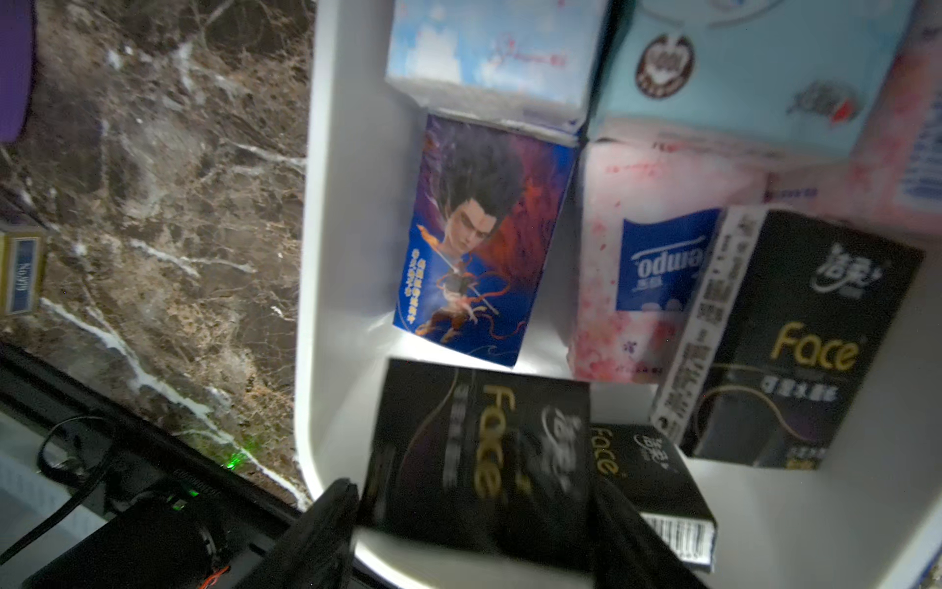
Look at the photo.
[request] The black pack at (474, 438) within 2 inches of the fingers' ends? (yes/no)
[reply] yes
